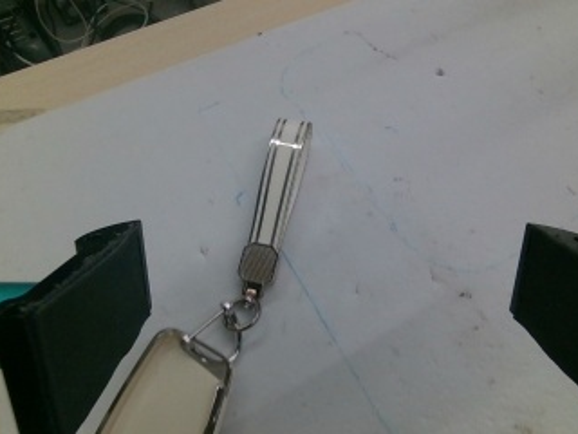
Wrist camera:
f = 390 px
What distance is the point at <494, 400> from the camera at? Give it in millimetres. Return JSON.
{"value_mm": 150}
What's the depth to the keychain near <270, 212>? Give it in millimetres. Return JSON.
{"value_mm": 180}
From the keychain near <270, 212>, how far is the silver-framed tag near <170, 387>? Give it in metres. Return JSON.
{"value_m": 0.082}
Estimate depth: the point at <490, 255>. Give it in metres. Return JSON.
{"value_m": 0.180}
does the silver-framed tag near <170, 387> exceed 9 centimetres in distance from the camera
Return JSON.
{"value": true}
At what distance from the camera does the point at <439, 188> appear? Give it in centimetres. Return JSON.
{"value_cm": 19.9}
